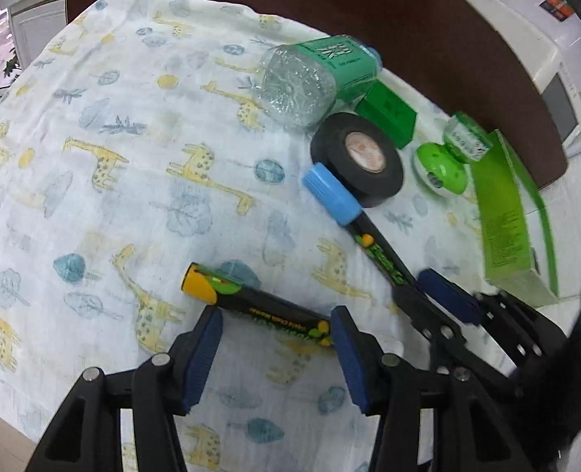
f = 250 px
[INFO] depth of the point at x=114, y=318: 3.8 inches
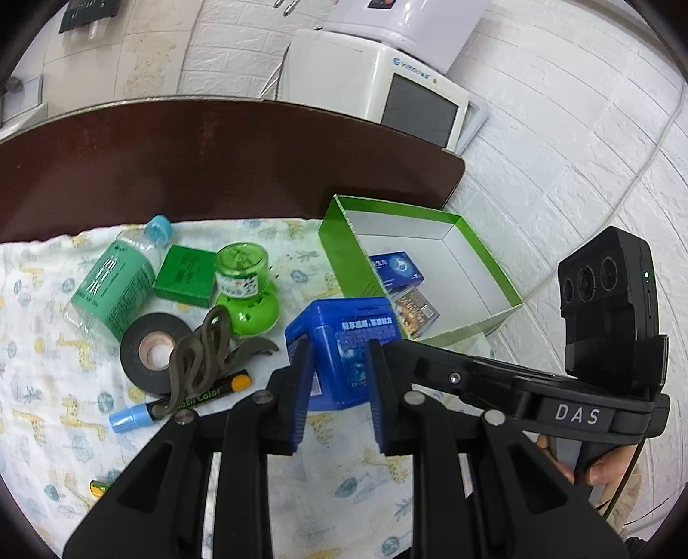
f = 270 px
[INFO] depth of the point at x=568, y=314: 4.8 inches
